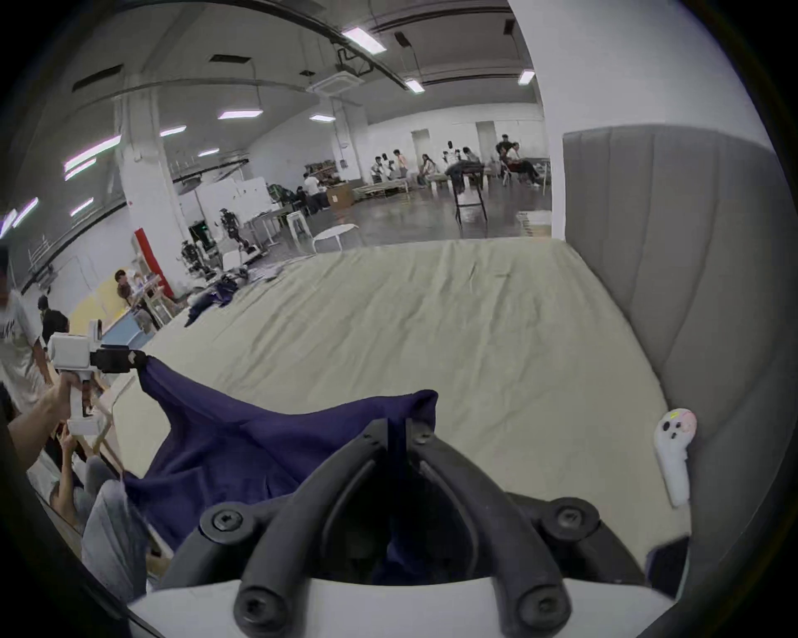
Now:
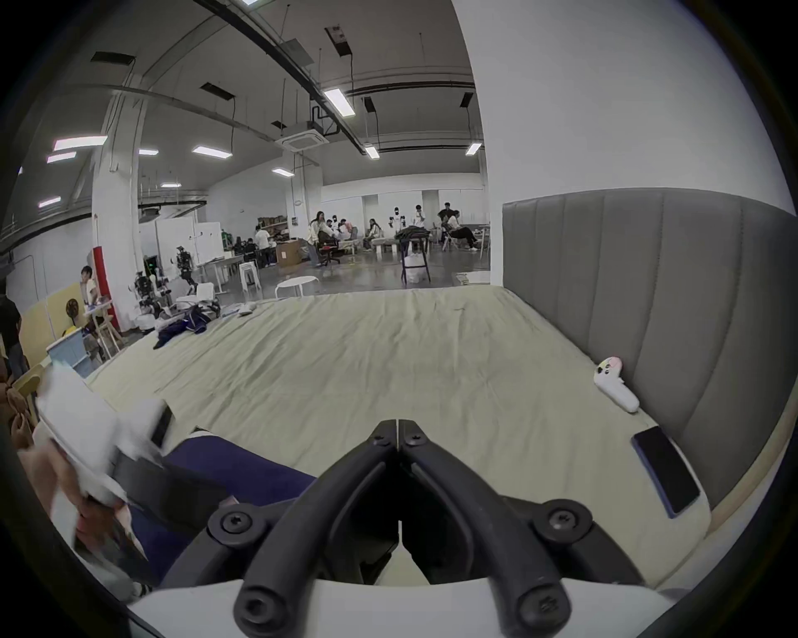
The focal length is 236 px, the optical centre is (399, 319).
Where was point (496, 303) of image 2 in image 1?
[553, 269]
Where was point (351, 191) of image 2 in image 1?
[399, 128]
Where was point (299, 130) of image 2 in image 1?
[328, 75]
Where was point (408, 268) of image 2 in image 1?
[462, 207]
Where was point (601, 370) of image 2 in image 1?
[668, 428]
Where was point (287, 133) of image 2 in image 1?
[316, 79]
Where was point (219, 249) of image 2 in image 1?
[265, 203]
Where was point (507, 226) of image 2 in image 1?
[570, 162]
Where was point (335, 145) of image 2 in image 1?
[373, 83]
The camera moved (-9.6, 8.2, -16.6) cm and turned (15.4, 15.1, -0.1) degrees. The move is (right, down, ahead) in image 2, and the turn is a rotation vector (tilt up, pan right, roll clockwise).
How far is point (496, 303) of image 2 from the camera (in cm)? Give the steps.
Same point in image 1: (553, 269)
Lens distortion: too large to triangulate
Depth ≈ 81.6 cm
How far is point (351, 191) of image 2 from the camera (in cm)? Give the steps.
Same point in image 1: (399, 128)
Lens distortion: too large to triangulate
Depth ≈ 761.7 cm
